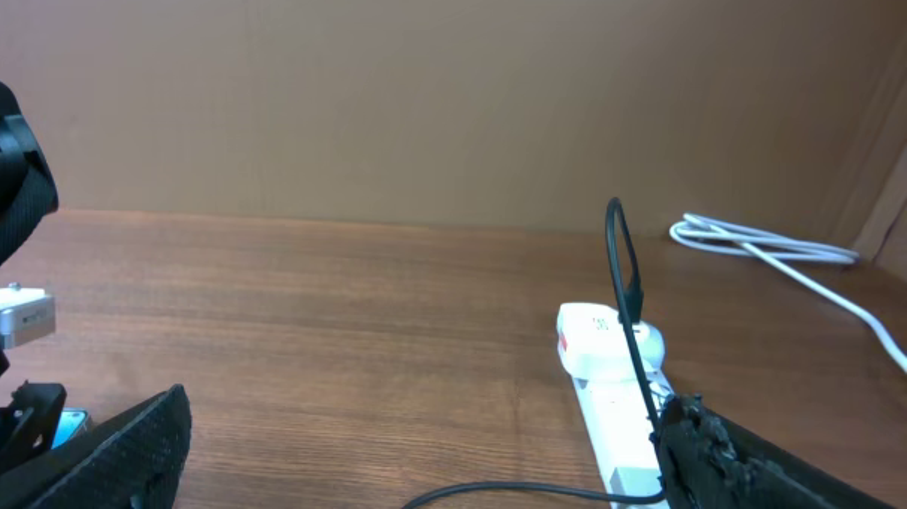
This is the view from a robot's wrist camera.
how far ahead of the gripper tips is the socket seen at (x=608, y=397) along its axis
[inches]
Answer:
About 7.3 inches
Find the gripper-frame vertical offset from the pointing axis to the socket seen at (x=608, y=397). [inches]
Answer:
Down 6.6 inches
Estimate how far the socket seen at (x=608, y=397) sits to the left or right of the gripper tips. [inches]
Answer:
Right 5.0 inches
